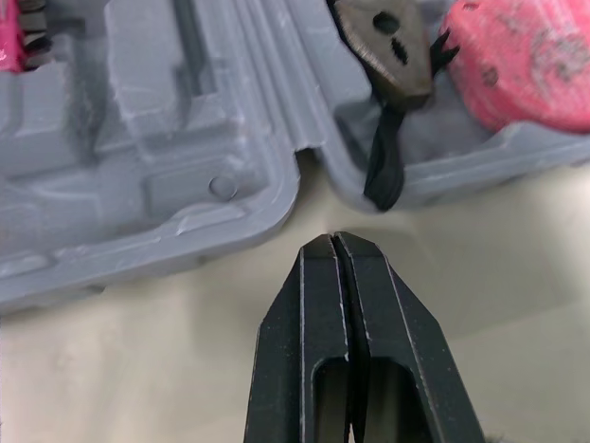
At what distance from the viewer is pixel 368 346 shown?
58 mm

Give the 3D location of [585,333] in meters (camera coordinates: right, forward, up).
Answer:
(0.078, 0.098, -0.030)

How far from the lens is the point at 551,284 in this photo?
10.1cm

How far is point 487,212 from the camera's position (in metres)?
0.106

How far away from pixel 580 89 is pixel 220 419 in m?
0.127

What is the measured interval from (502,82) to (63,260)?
122mm

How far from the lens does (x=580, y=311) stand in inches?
3.92

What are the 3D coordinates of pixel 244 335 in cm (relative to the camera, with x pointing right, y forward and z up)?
(-1.2, 9.2, -2.8)

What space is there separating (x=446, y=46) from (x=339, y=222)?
70 millimetres

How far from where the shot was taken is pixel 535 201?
0.108 metres

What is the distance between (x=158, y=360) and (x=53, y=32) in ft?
0.338

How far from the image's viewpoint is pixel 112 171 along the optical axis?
0.100 m

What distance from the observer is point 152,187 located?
9.9cm

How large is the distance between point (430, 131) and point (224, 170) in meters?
0.061

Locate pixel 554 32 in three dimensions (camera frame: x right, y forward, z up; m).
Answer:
(0.078, 0.111, 0.057)

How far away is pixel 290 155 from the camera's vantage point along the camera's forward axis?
91mm

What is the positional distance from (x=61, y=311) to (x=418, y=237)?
9.5cm

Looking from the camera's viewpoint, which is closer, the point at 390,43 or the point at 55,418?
the point at 55,418

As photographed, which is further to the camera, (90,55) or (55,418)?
(90,55)

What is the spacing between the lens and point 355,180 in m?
0.090

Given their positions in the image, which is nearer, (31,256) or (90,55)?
(31,256)
